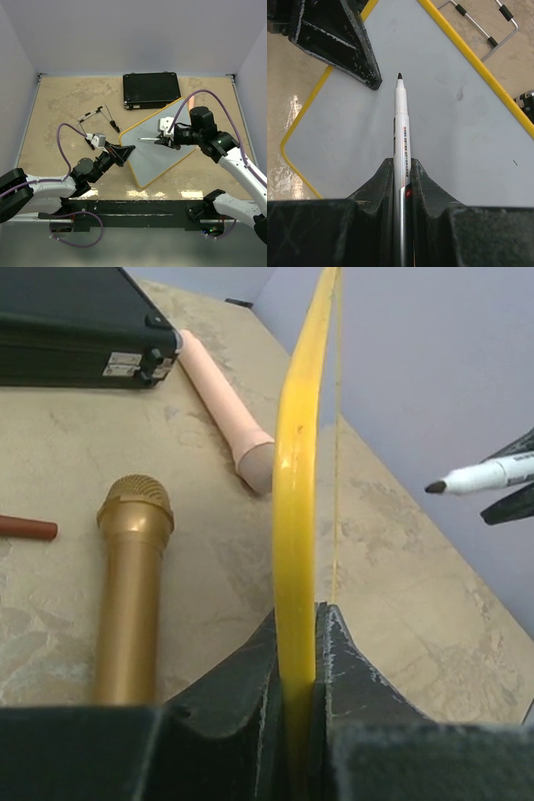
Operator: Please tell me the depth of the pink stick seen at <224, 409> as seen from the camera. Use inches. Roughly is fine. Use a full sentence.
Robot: From the viewpoint of this photo, the pink stick seen at <224, 409> is 21in away.
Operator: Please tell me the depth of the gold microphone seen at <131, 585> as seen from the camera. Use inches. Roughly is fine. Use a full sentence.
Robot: From the viewpoint of this photo, the gold microphone seen at <131, 585> is 12in away.
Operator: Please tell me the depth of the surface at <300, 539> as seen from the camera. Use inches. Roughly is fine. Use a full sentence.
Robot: From the viewpoint of this photo, the surface at <300, 539> is 3in away.
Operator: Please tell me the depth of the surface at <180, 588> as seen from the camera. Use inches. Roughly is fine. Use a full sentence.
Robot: From the viewpoint of this photo, the surface at <180, 588> is 15in away.
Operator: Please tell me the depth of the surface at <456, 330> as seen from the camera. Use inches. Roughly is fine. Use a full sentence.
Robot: From the viewpoint of this photo, the surface at <456, 330> is 27in away.
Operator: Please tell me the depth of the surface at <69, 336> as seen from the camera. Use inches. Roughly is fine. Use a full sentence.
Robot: From the viewpoint of this photo, the surface at <69, 336> is 16in away.
